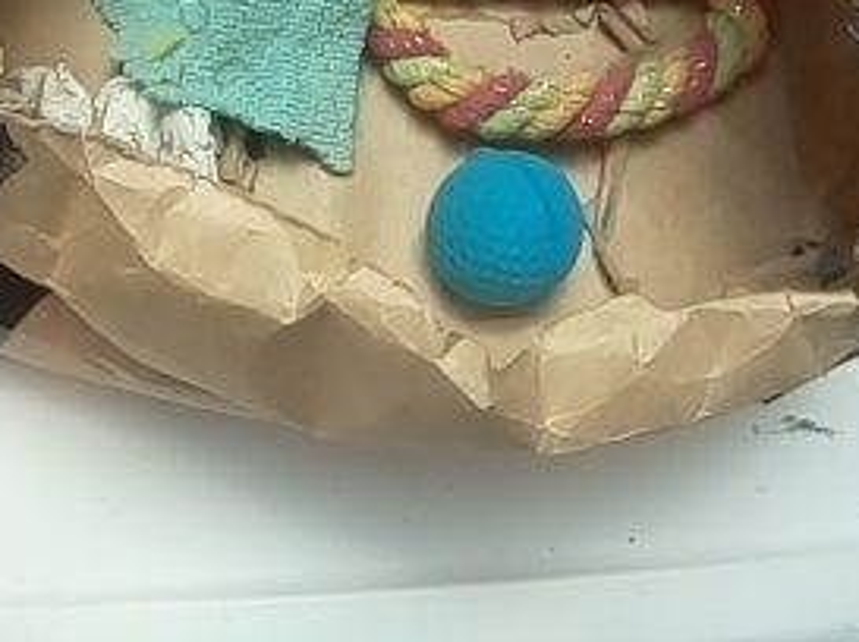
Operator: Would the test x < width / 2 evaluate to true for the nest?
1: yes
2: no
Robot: 1: yes
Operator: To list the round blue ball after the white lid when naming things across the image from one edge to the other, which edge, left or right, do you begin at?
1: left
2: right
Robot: 1: left
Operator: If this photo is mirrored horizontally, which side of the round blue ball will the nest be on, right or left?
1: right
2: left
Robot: 1: right
